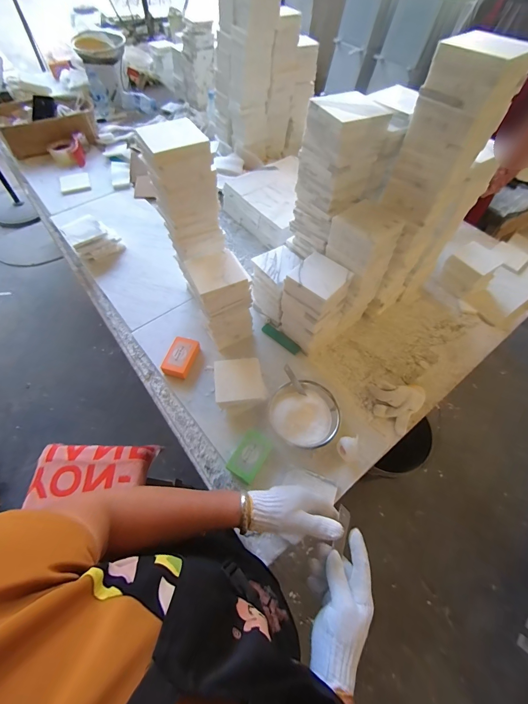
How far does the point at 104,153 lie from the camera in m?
1.170

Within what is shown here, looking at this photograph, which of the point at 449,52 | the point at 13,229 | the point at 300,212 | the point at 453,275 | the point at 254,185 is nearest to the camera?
the point at 449,52

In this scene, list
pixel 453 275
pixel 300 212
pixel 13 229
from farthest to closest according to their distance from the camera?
pixel 13 229, pixel 453 275, pixel 300 212

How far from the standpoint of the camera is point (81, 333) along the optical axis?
1.659 metres

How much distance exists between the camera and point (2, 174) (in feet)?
6.692

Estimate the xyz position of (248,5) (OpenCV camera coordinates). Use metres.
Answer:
(-0.044, -0.994, 0.856)

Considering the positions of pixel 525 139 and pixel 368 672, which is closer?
pixel 525 139

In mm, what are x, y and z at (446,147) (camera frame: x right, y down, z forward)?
(289, -323, 471)

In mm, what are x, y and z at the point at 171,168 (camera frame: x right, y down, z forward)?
(-160, -316, 515)

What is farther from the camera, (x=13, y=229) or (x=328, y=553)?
(x=13, y=229)

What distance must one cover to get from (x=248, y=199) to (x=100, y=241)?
1.525 feet

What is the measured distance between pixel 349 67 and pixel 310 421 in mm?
2681

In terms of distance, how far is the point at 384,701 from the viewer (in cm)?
97.8

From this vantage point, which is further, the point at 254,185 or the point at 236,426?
the point at 254,185

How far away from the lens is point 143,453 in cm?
76.3

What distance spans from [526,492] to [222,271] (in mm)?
1732

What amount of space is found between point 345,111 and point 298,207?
18.4 centimetres

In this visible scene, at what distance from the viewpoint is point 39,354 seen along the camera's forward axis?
1.566m

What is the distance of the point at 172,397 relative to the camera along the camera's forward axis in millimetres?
685

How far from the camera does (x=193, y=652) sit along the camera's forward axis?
0.212m

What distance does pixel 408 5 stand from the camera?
179.7cm

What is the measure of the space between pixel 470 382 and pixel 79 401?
6.940 ft

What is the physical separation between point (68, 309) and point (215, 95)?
51.95 inches
